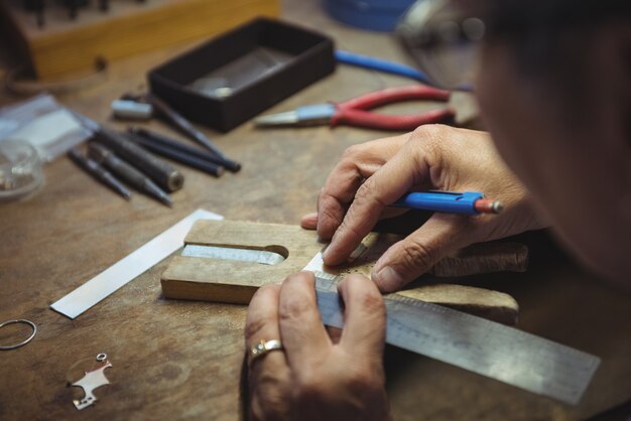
(1) Measure the pliers seen at x=363, y=115 for me, longest side. Roughly is fine. Don't use digits.
Solution: One hundred thirty millimetres
(2) Checking: how far is the pliers seen at x=363, y=115 from my camera right now? Roughly is fine. Don't use digits.
Solution: Six hundred forty-four millimetres
